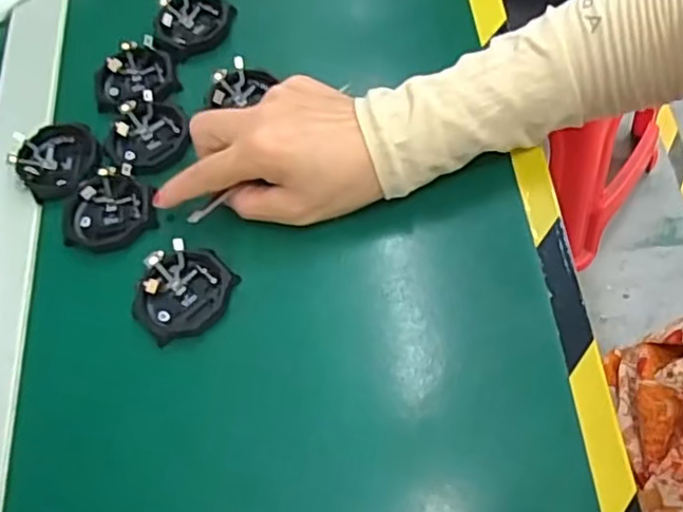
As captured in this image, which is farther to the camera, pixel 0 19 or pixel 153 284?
pixel 0 19

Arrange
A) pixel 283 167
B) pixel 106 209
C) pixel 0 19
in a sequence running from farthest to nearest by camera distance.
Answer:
pixel 0 19, pixel 106 209, pixel 283 167

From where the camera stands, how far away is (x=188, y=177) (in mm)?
364

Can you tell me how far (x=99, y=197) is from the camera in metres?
0.406

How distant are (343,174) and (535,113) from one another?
0.109m

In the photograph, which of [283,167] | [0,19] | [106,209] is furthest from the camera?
[0,19]

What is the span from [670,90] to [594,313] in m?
0.815

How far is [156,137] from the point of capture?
426 mm

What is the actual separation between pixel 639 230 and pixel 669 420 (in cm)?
85.4

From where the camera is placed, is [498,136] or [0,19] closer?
[498,136]

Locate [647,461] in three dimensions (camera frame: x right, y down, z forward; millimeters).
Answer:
(203, 136, 400)

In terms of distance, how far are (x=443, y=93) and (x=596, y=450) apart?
197 millimetres

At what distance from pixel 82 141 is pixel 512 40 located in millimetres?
271

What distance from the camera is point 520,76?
1.118 feet

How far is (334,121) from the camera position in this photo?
1.154 feet

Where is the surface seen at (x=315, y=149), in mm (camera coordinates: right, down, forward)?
(-13, -54, 343)

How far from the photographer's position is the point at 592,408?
29.6cm

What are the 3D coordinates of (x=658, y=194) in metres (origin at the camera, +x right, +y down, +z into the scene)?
(0.613, -0.119, 1.210)

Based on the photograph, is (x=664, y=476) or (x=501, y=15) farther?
(x=501, y=15)

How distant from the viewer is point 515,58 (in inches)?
13.57

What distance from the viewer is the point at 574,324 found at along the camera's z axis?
31.9 cm

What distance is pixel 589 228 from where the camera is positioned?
3.559 ft

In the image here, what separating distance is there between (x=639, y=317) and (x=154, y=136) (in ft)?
2.993
